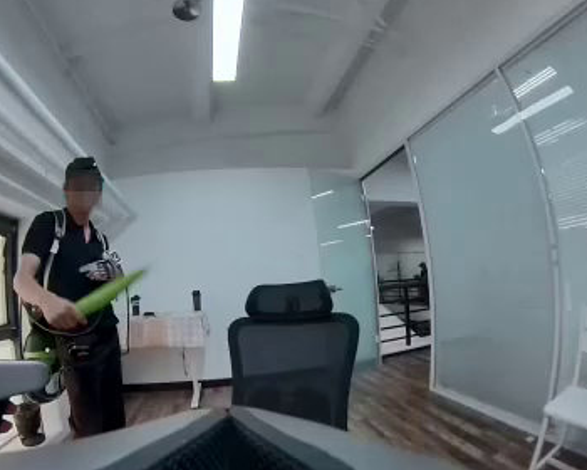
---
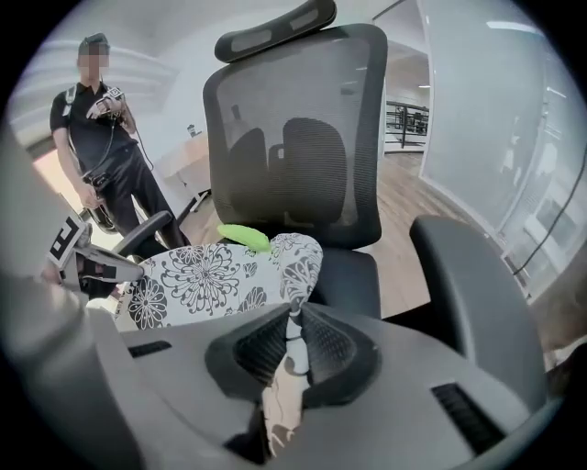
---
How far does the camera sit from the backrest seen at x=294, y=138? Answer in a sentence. The backrest seen at x=294, y=138 has a depth from the camera of 0.26 metres.
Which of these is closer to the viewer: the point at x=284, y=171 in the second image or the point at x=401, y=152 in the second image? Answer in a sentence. Between the point at x=284, y=171 in the second image and the point at x=401, y=152 in the second image, the one more in the foreground is the point at x=284, y=171 in the second image.
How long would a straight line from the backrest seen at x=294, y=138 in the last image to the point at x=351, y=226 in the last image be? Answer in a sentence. The straight-line distance between the backrest seen at x=294, y=138 in the last image and the point at x=351, y=226 in the last image is 0.23 metres.
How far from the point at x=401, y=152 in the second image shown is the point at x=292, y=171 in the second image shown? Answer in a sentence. The direct distance between the point at x=292, y=171 in the second image shown and the point at x=401, y=152 in the second image shown works out to 3.08 metres.
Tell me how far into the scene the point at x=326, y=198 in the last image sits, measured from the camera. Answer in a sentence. The camera sees the point at x=326, y=198 in the last image at a depth of 0.29 metres.
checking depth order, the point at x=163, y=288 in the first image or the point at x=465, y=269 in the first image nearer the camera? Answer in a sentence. In the comparison between the point at x=163, y=288 in the first image and the point at x=465, y=269 in the first image, the closer to the camera is the point at x=465, y=269 in the first image.
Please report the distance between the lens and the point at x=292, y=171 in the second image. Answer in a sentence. The point at x=292, y=171 in the second image sits 0.29 metres from the camera.
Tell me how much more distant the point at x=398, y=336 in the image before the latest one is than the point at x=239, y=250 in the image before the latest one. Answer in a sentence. The distance from the camera to the point at x=398, y=336 in the image before the latest one exceeds that to the point at x=239, y=250 in the image before the latest one by 0.71 metres.
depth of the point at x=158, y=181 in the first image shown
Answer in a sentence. The distance between the lens and the point at x=158, y=181 in the first image shown is 2.63 metres.
